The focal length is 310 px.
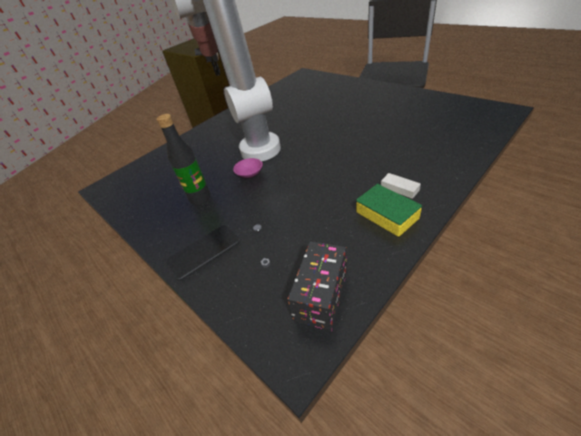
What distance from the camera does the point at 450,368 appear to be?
1207 mm

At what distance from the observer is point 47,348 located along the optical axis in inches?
60.28

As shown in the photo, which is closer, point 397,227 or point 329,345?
point 329,345

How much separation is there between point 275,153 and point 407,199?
42.0 centimetres

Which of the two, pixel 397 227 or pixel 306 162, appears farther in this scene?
pixel 306 162

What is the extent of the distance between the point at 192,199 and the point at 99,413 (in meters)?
1.100

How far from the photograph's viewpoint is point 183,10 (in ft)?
2.657

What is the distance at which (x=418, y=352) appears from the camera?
1.264m

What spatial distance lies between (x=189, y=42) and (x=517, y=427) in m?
2.494

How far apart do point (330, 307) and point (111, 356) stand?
1405mm

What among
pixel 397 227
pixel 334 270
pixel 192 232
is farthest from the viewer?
pixel 192 232

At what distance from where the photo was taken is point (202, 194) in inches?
31.96

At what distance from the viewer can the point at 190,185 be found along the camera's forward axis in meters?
0.780

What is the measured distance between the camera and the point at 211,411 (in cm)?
122.1

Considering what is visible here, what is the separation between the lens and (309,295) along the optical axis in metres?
0.495

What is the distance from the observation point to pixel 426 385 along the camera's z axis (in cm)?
117.8

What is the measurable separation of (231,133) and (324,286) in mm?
745

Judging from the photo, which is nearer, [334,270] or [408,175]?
[334,270]

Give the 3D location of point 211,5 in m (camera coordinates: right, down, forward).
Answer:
(-0.178, -0.479, 0.708)

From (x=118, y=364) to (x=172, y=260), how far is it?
106.6 cm

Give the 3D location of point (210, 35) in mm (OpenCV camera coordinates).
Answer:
(-236, -534, 918)

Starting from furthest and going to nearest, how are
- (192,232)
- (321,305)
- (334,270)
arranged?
(192,232) → (334,270) → (321,305)

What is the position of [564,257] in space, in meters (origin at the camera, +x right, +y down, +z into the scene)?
(1.286, 0.186, 1.472)
